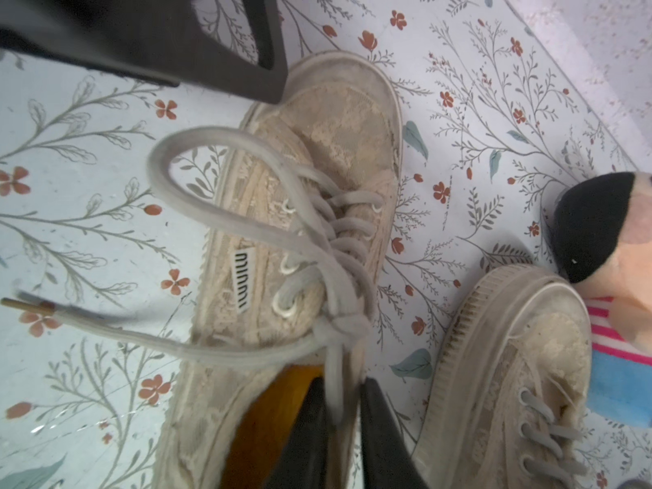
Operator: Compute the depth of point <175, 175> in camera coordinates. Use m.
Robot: Roughly 0.162 m.
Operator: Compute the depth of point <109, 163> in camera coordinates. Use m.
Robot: Roughly 0.153 m.
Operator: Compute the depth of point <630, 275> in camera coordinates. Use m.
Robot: Roughly 0.171 m.
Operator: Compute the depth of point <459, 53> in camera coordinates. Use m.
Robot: Roughly 0.246 m.
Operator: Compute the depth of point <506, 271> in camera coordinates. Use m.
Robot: Roughly 0.194 m.
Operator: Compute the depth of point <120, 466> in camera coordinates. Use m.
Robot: Roughly 0.139 m.
